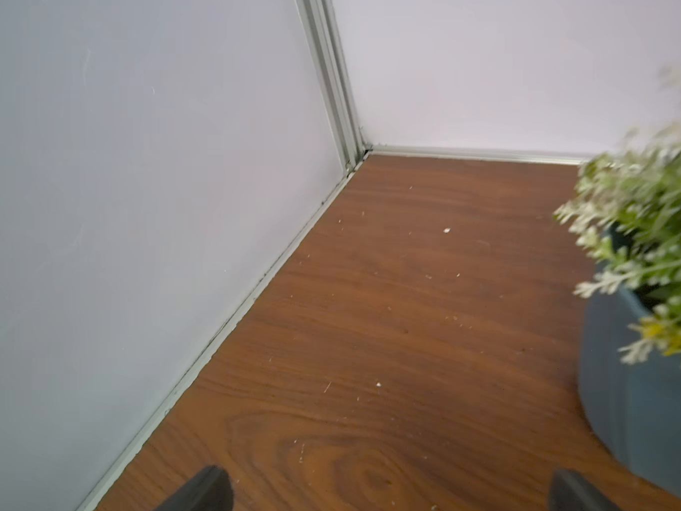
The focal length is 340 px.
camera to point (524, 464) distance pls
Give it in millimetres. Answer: ~188 millimetres.
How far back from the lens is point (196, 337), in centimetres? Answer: ~35.8 centimetres.
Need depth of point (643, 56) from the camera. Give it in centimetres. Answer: ~31.4 centimetres.
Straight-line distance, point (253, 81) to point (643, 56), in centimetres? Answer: ~40.6 centimetres.
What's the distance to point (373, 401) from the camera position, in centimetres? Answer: ~24.5 centimetres.
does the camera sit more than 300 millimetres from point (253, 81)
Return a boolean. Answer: True
